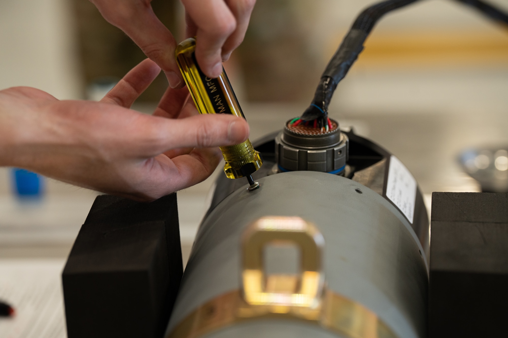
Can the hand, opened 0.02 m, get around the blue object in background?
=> no
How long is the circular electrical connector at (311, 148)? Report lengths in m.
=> 0.046 m
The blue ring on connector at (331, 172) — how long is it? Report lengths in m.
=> 0.042 m
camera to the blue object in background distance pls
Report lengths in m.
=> 0.939 m
